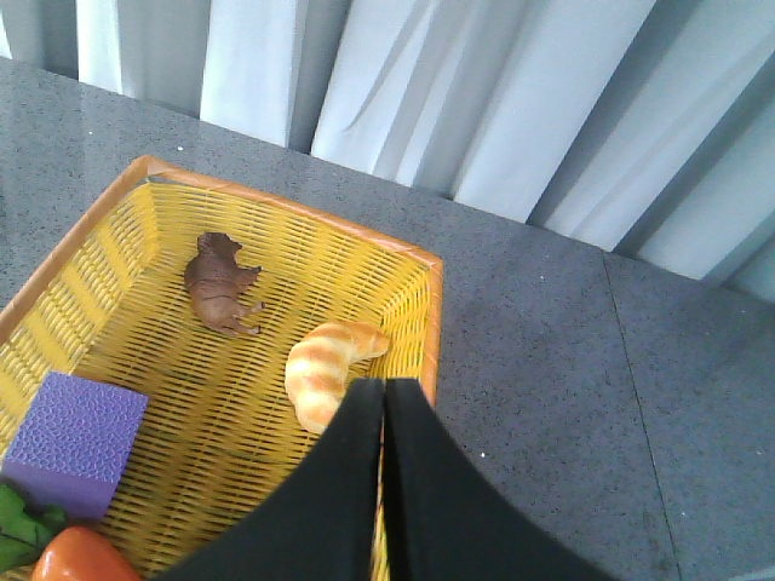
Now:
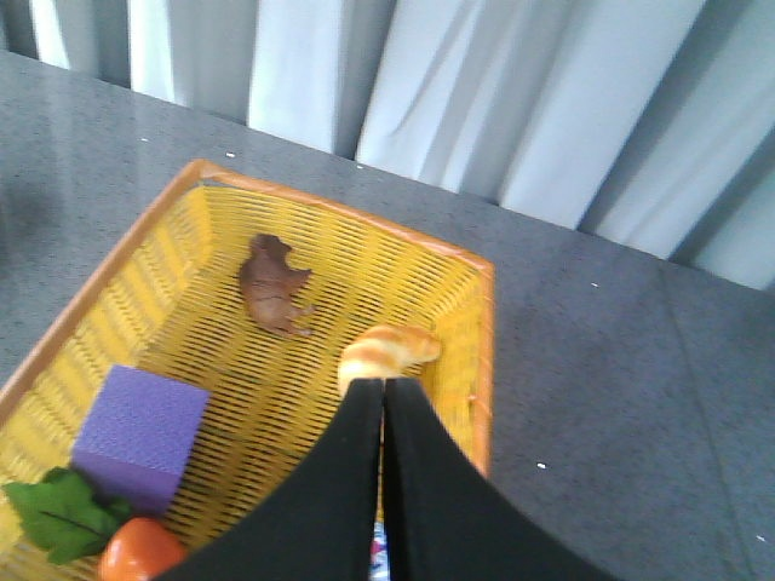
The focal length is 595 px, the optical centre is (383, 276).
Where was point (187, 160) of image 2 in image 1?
[133, 155]
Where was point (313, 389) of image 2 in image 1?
[259, 388]
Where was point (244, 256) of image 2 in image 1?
[191, 253]
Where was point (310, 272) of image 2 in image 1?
[260, 270]
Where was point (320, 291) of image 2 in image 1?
[269, 288]
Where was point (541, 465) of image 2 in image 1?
[482, 454]
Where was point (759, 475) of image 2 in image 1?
[692, 461]
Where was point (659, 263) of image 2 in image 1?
[604, 255]
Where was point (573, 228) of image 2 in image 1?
[523, 221]
